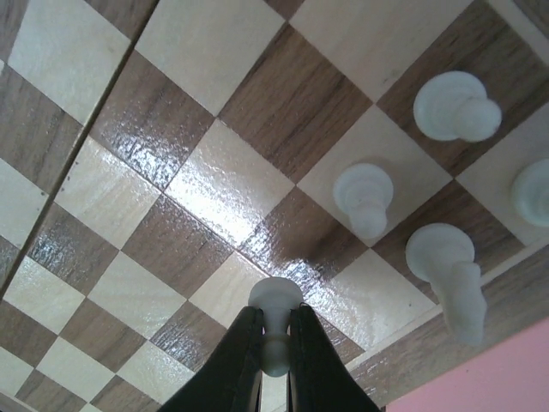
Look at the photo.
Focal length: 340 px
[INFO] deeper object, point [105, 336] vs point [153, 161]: Point [105, 336]
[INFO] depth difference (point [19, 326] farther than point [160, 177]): 4 centimetres
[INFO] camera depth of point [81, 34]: 9 centimetres
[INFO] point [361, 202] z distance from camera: 8 centimetres
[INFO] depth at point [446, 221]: 9 centimetres
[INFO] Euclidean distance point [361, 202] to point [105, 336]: 12 centimetres
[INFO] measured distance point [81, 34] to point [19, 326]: 13 centimetres
